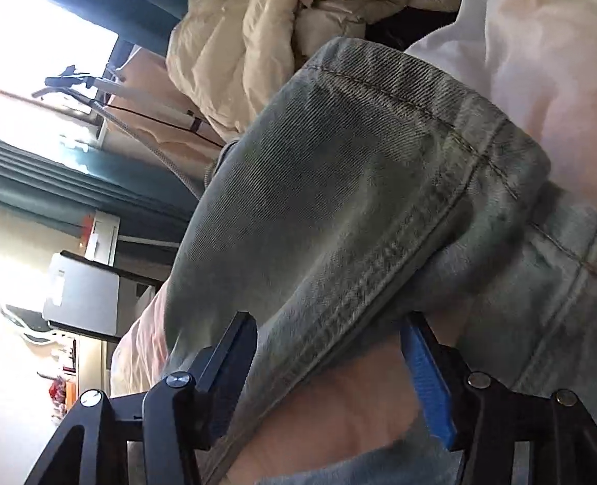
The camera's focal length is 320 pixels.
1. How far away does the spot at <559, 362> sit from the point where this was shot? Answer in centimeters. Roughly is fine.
7 centimeters
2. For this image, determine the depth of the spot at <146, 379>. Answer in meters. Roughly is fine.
0.41 meters
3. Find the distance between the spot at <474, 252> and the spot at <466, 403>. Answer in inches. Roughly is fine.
2 inches
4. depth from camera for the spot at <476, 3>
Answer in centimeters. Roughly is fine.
13 centimeters
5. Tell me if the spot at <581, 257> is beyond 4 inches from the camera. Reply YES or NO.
NO
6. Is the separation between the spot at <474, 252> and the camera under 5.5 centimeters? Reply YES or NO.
NO
